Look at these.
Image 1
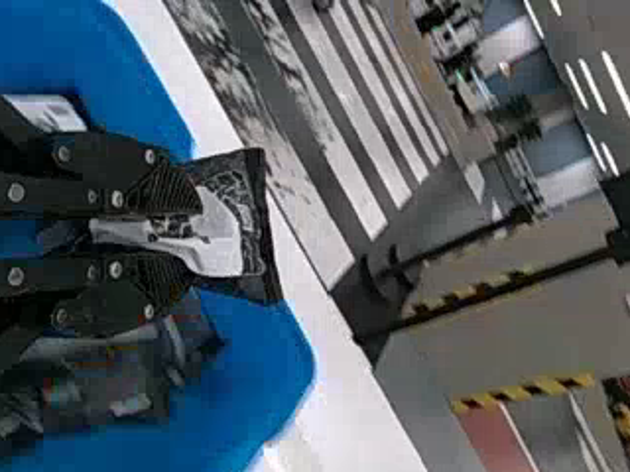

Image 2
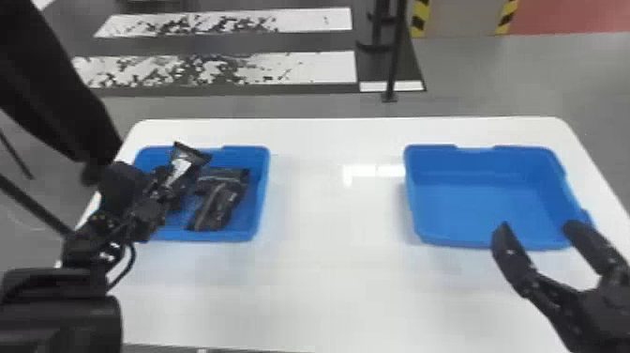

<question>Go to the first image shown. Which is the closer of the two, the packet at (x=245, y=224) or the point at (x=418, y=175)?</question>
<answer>The packet at (x=245, y=224).</answer>
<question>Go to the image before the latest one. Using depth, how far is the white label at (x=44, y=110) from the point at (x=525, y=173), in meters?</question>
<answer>12.10 m.</answer>
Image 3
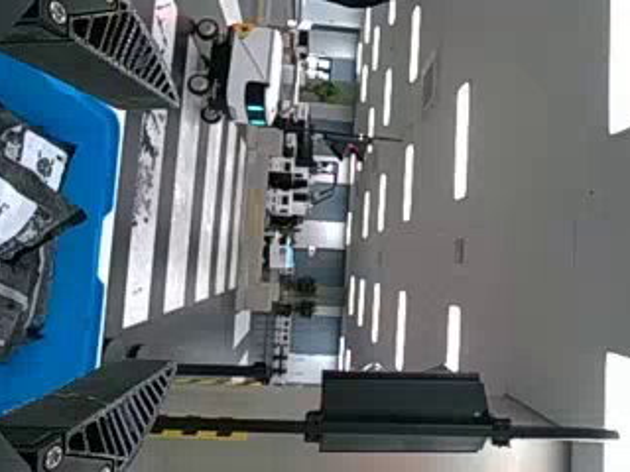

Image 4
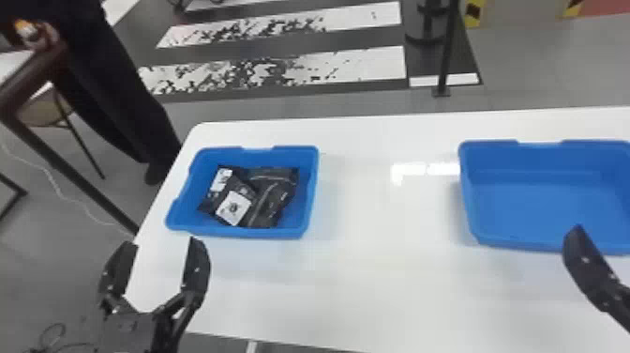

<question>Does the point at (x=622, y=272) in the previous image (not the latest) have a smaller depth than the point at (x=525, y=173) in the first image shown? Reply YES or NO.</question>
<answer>YES.</answer>
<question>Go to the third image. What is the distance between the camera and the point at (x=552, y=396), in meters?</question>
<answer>2.68 m.</answer>
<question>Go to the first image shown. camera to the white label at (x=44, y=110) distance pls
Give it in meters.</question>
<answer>0.27 m.</answer>
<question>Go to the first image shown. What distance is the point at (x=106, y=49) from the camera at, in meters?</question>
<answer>0.31 m.</answer>
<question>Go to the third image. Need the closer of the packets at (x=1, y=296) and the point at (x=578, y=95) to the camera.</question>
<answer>The packets at (x=1, y=296).</answer>
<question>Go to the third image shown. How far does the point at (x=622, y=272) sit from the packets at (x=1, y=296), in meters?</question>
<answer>2.58 m.</answer>
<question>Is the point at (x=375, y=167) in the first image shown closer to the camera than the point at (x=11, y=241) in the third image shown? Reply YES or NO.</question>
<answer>NO.</answer>
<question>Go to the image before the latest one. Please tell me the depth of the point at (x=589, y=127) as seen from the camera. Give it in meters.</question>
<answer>2.50 m.</answer>
